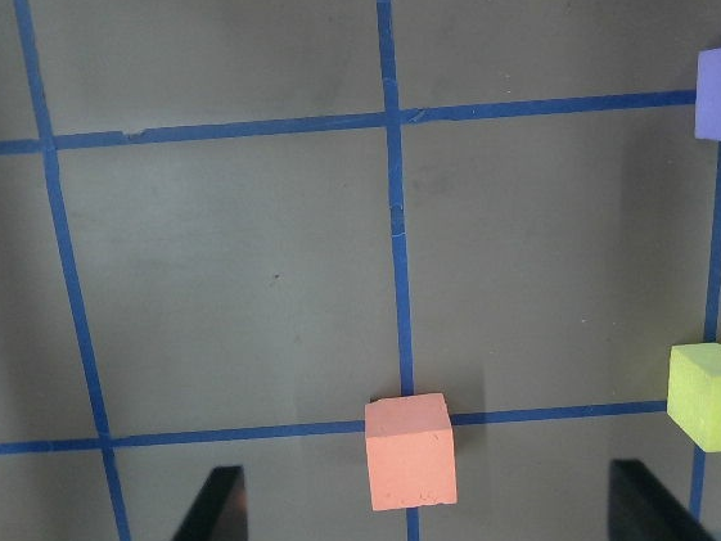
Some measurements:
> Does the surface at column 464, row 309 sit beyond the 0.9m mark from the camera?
no
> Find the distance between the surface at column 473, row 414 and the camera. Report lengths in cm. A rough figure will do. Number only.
48
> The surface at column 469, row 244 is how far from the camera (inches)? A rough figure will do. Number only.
17
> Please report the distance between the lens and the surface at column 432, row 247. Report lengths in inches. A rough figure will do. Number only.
17
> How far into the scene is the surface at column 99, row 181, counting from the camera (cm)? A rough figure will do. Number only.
44
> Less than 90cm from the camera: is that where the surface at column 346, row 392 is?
yes
